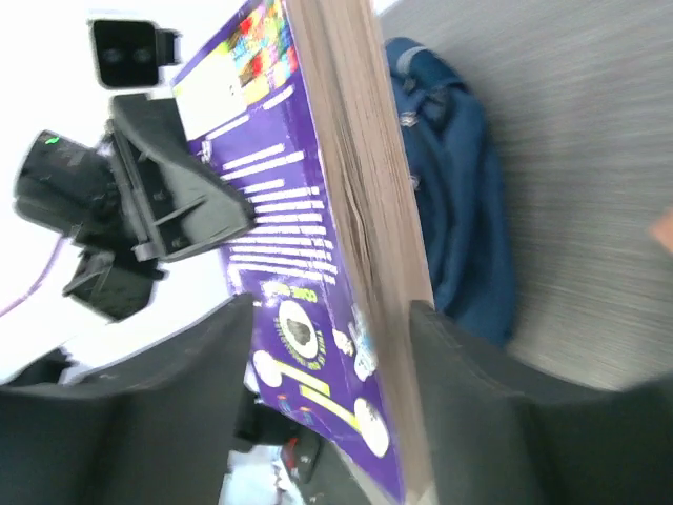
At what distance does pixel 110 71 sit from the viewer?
0.832ft

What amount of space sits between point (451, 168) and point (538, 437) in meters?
0.31

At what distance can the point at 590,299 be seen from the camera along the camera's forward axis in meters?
0.29

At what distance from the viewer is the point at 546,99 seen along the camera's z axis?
1.198 ft

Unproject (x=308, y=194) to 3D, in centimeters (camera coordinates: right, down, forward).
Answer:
(-1.0, -2.1, 14.6)

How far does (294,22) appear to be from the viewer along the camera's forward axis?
0.405 feet

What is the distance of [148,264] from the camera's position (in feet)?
1.13

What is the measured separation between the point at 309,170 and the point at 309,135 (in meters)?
0.01

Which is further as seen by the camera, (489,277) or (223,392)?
(489,277)

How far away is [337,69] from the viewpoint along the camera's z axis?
12.8cm

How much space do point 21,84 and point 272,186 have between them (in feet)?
2.52

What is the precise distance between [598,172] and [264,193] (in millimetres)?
262

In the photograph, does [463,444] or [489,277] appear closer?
[463,444]

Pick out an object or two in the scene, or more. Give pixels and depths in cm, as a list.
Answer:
- book (317,233): 15.0 cm

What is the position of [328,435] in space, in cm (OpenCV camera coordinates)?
(-0.5, 8.8, 19.8)

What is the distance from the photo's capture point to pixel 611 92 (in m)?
0.31

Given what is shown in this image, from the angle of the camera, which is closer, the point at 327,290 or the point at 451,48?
the point at 327,290

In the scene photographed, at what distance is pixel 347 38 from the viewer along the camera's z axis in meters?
0.13
